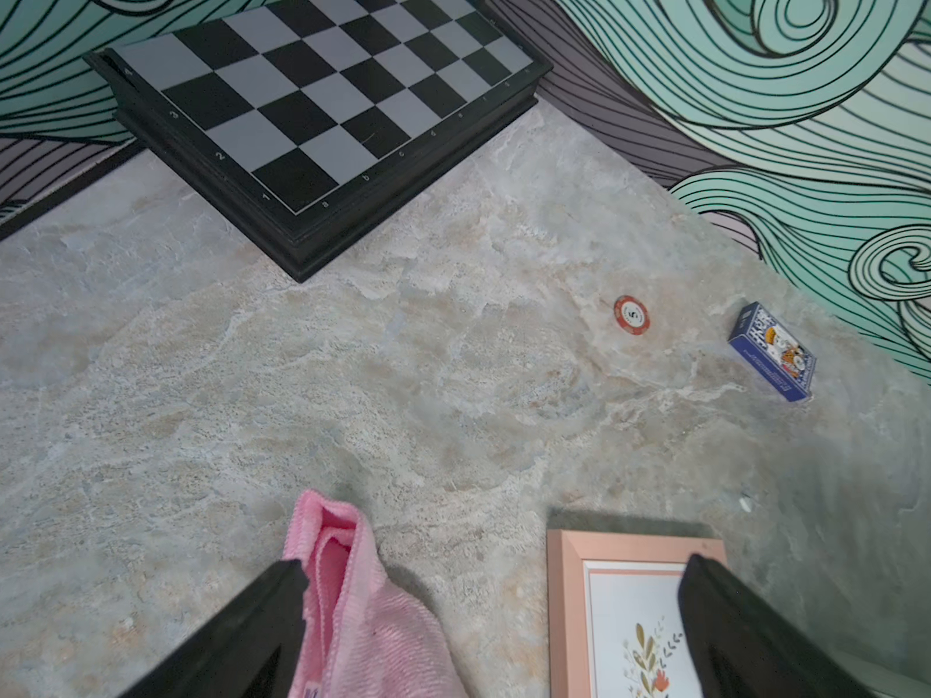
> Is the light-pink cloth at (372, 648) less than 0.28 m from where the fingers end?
yes
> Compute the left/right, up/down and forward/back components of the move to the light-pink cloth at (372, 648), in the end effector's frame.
left by 0.065 m / down by 0.139 m / forward by 0.058 m
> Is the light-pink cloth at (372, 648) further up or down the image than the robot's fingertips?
down
